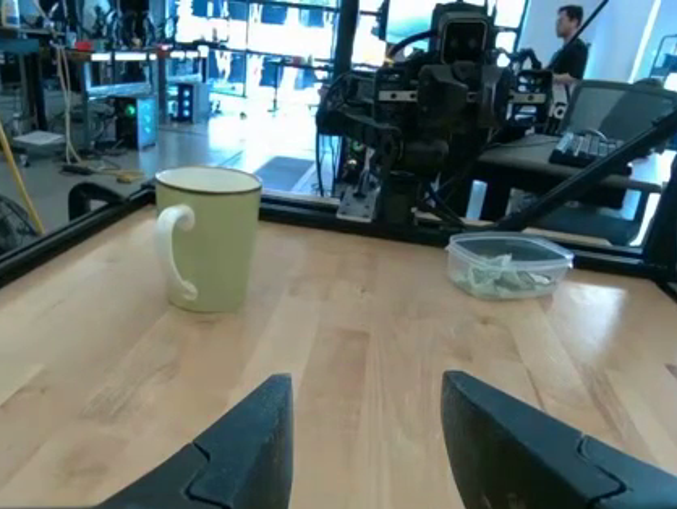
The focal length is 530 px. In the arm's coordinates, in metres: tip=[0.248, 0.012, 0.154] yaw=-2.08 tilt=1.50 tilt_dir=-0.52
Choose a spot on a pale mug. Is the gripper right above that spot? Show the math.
Pale mug: at (208, 196)
Where the gripper would land: below the image
Offset right in the image ≈ -0.095 m
Offset up in the image ≈ 0.338 m
Image right, in the arm's axes = (cos(yaw), sin(yaw)) = (cos(-2.08), sin(-2.08)) = (-0.487, -0.873)
Image up, in the arm's axes = (-sin(yaw), cos(yaw)) = (0.873, -0.487)
Move = offset right × image right + offset up × image up = -0.095 × (-0.487, -0.873) + 0.338 × (0.873, -0.487) = (0.341, -0.082) m
Goal = tip + move = (0.248, 0.012) + (0.341, -0.082) = (0.589, -0.070) m
Distance to move = √(0.341² + (-0.082)²) = 0.351 m
Lined up (within 0.02 m)? 0.351 ≥ 0.02, so no
